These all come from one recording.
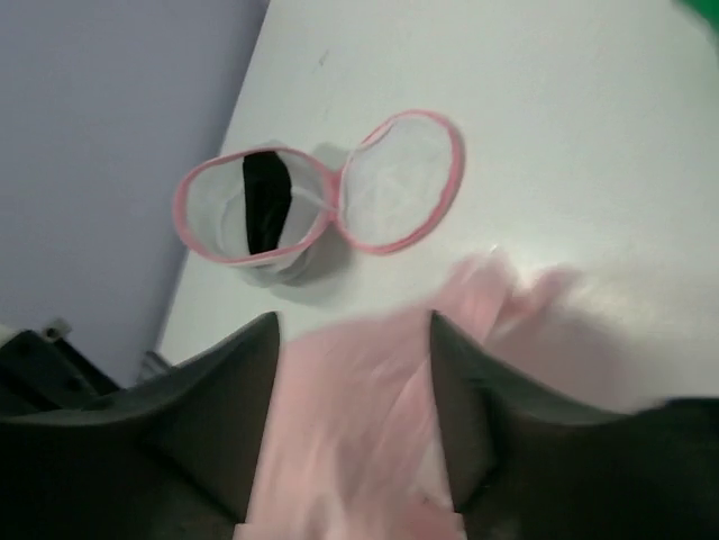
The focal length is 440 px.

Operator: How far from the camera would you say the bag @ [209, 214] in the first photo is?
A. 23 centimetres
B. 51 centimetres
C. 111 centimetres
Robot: B
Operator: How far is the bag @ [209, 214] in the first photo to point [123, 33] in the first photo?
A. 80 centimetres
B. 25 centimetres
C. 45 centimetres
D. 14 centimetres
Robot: C
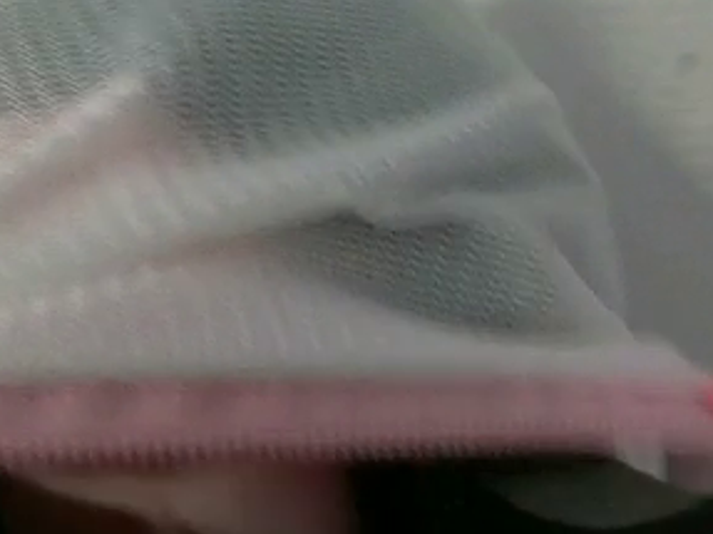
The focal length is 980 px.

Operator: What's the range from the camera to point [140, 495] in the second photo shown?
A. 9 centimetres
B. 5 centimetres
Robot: A
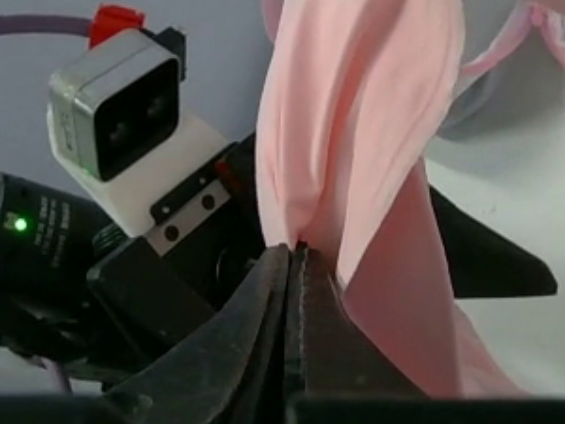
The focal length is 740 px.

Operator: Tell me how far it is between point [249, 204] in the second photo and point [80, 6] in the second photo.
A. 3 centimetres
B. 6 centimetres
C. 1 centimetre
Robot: A
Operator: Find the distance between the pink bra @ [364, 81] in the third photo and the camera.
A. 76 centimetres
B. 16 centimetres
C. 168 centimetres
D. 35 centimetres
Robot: B
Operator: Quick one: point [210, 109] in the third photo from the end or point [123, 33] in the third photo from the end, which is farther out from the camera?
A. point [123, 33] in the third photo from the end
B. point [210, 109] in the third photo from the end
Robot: B
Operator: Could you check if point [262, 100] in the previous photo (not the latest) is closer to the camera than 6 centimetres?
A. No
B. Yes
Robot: A
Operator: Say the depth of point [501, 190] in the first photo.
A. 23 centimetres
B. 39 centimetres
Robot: B
